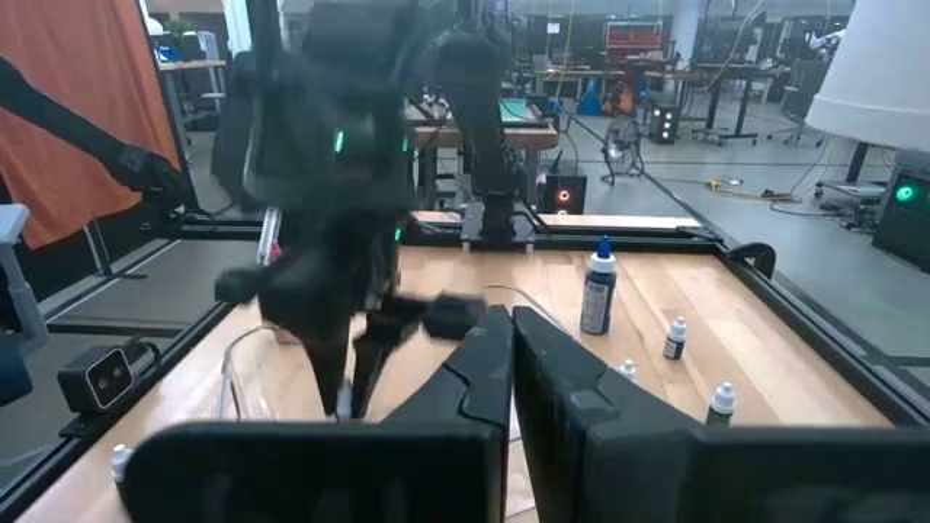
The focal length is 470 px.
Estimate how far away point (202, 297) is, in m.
2.45
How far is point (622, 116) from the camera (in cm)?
496.5
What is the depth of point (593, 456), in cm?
6.1
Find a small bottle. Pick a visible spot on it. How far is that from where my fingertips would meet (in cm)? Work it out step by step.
Where the fingertips would meet: at (509, 339), depth: about 10.9 cm
Small bottle: at (602, 263), depth: about 52.7 cm
Forward = object depth - fingertip depth = 52.7 - 10.9 = 41.8 cm
Right of the fingertips: about 14.4 cm
Down from the fingertips: about -1.3 cm
Total distance = sqrt(forward^2 + right^2 + down^2) = sqrt(41.8^2 + 14.4^2 + (-1.3)^2) = 44.2 cm
